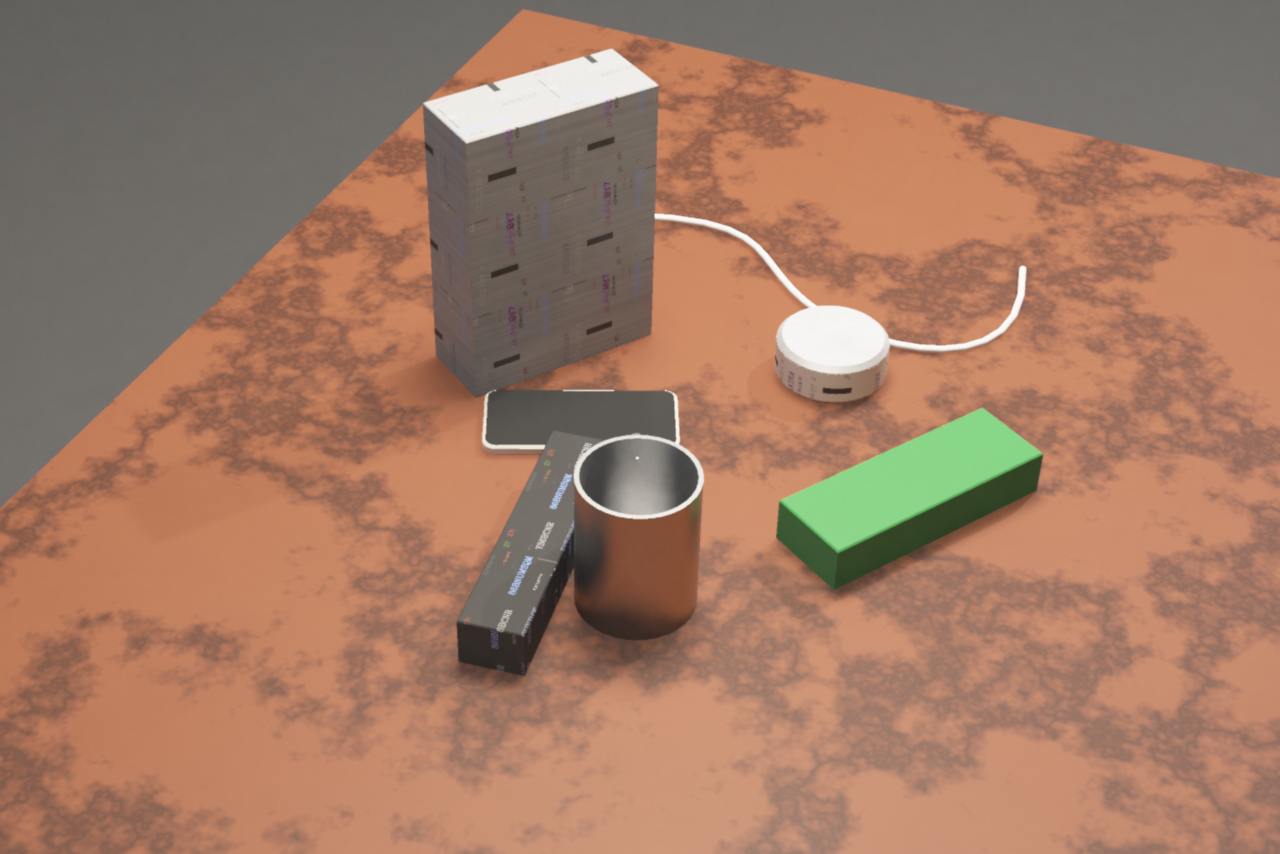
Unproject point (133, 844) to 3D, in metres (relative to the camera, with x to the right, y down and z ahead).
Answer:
(-0.295, 0.243, 1.190)

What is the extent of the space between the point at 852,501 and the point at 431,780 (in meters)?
0.351

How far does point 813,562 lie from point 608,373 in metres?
0.260

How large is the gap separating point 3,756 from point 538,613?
1.108 ft

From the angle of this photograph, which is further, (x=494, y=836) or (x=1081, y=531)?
(x=1081, y=531)

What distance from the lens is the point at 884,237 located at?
1708mm

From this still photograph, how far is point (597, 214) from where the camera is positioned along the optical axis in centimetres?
149.2

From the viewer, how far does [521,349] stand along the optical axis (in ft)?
4.999

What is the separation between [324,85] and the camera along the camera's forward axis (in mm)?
3281

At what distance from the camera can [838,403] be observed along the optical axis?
5.021ft

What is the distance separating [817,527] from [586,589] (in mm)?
164

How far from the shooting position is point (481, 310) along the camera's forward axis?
148.0cm

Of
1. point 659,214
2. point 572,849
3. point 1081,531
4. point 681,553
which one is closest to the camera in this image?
point 572,849

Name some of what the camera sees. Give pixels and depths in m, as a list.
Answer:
- can (831,354): 1.520 m
- box (525,565): 1.329 m

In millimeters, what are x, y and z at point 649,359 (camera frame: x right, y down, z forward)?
(7, -52, 1569)

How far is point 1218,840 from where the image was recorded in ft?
3.966

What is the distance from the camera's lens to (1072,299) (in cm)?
164.3

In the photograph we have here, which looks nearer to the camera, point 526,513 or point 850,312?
point 526,513
